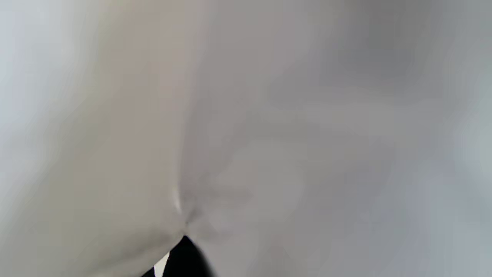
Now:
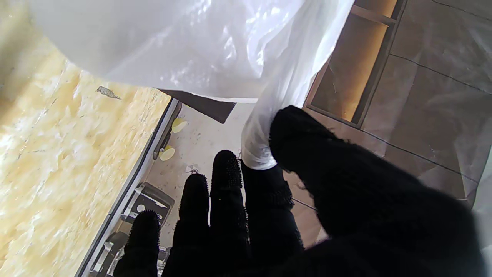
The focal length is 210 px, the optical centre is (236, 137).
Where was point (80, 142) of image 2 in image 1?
out of view
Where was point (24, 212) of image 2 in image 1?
out of view
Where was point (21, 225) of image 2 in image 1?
out of view
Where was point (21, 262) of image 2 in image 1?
out of view
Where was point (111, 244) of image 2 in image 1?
out of view
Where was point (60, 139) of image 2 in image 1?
out of view
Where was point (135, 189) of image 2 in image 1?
out of view
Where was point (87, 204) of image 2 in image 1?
out of view
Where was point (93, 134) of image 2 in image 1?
out of view
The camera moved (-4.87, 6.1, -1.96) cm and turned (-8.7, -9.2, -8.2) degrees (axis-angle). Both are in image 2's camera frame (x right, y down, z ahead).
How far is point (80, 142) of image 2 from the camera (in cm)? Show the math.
Same point in image 1: out of view, so can't triangulate
Depth by eye ≈ 25.5 cm
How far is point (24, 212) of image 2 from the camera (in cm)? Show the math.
Same point in image 1: out of view, so can't triangulate
Depth by eye ≈ 21.6 cm
